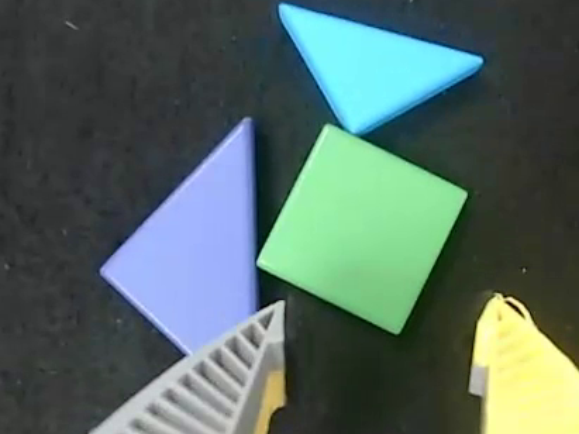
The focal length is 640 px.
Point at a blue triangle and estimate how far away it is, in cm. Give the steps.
Location: (372, 66)
Edge pixels: (354, 133), (381, 30)
Apparent size = √((381 − 354)² + (133 − 30)²) = 106 px
True size ≈ 2.3 cm
Depth = focal length × true size ÷ apparent size = 640 × 2.3 ÷ 106 = 13.9 cm
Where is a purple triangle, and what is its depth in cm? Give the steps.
Location: (193, 248)
Edge pixels: (172, 193), (257, 276)
Apparent size = √((257 − 172)² + (276 − 193)²) = 119 px
True size ≈ 2.5 cm
Depth = focal length × true size ÷ apparent size = 640 × 2.5 ÷ 119 = 13.4 cm
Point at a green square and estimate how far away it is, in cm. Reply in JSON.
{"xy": [362, 227], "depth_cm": 13.7}
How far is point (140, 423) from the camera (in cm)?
9.5
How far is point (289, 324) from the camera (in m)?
0.146
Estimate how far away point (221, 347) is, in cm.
11.2
